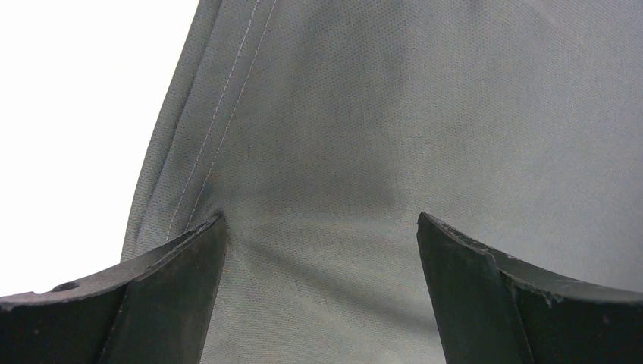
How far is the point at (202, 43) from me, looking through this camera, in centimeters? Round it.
about 13 centimeters
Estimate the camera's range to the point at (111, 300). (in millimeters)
about 68 millimeters
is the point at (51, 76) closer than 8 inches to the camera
yes
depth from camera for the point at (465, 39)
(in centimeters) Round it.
about 15 centimeters
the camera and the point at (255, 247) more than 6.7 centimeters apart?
yes
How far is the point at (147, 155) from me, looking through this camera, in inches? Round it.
about 5 inches
